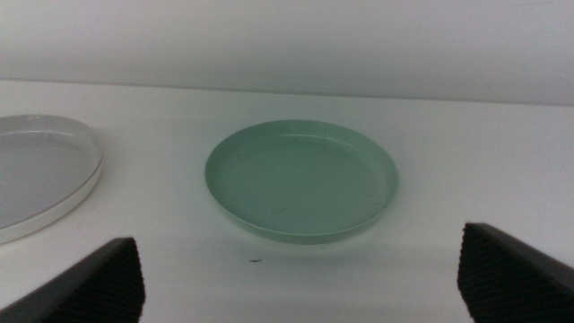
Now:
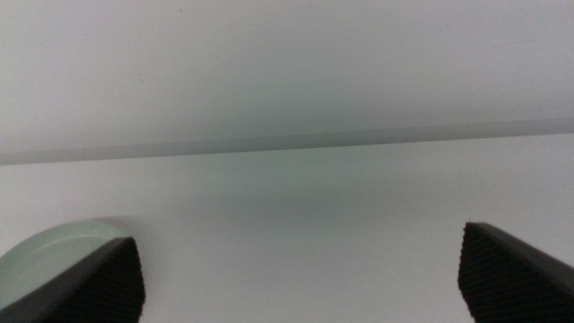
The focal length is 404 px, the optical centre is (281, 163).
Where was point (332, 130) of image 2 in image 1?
[328, 90]
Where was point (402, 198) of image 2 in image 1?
[400, 142]
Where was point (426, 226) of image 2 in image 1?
[426, 166]
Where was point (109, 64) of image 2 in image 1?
out of view
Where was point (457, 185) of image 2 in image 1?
[461, 139]
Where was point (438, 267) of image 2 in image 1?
[439, 201]
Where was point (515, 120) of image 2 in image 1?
[518, 104]
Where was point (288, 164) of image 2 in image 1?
[279, 105]
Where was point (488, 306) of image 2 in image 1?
on the gripper
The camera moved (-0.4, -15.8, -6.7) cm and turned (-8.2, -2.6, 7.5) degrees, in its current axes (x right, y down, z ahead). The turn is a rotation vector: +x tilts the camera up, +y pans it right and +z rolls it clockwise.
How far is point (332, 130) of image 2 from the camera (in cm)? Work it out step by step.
Same point in image 1: (328, 90)
Lens distortion: small
Corrected for the turn = (328, 90) rotated by (8.2, 2.6, -7.5) degrees = (335, 21)
Parallax in y = 21 − 130 = -109 px
Pixels from centre = 21 − 163 = -142 px
Depth = (focal length × move down − pixels from centre × move ahead) ÷ parallax = (404 × (-15.8) − (-142) × (-6.7)) ÷ (-109) = (-6383.2 − 951.4) ÷ (-109) = -7334.6 ÷ (-109) = 67.3 cm
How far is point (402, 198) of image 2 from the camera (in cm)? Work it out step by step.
Same point in image 1: (400, 142)
Lens distortion: small
Corrected for the turn = (400, 142) rotated by (8.2, 2.6, -7.5) degrees = (415, 65)
Parallax in y = 65 − 198 = -133 px
Pixels from centre = 65 − 163 = -98 px
Depth = (focal length × move down − pixels from centre × move ahead) ÷ parallax = (404 × (-15.8) − (-98) × (-6.7)) ÷ (-133) = (-6383.2 − 656.6) ÷ (-133) = -7039.8 ÷ (-133) = 52.9 cm
